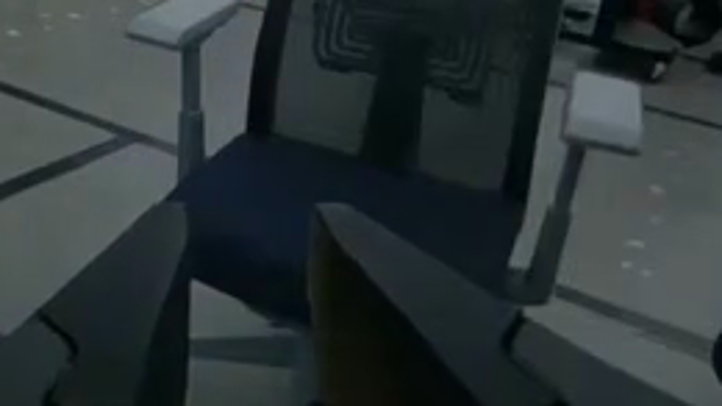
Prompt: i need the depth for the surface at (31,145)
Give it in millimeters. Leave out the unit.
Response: 2490

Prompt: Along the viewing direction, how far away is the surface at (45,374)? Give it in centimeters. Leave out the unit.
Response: 6.4

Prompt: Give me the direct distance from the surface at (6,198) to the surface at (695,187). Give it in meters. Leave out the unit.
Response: 2.111

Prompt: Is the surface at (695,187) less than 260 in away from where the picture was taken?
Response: Yes

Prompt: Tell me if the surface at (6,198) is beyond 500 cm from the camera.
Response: No

